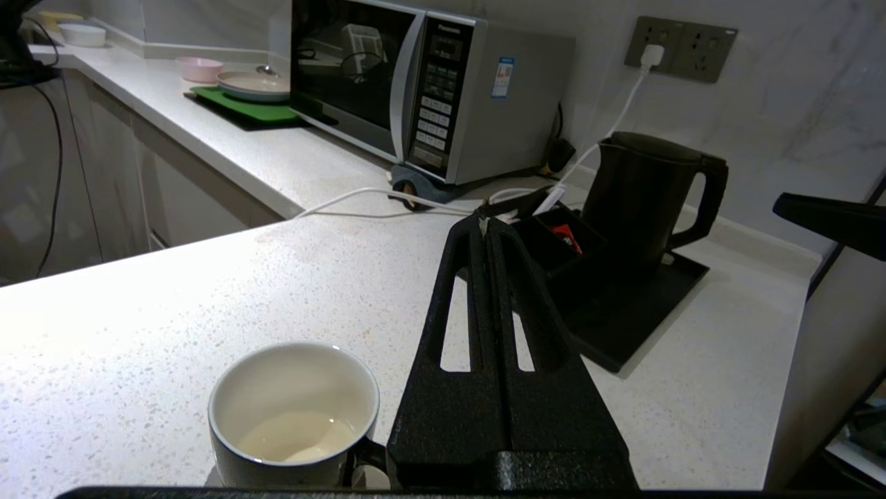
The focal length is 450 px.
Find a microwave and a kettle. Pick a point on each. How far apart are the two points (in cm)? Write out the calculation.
Microwave: pixel (426, 84), depth ≈ 73.3 cm
Kettle: pixel (647, 172), depth ≈ 57.4 cm
Gap in the image plane ≈ 33.6 cm
Depth gap = 73.3 - 57.4 = 15.9 cm
Total distance = √(gap in the image plane² + depth gap²) = √(33.6² + 15.9²) = 37.2 cm
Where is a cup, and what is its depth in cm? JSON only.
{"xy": [293, 400], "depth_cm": 30.1}
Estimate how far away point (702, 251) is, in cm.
77.8
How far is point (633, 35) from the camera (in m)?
0.83
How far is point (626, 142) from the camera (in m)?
0.59
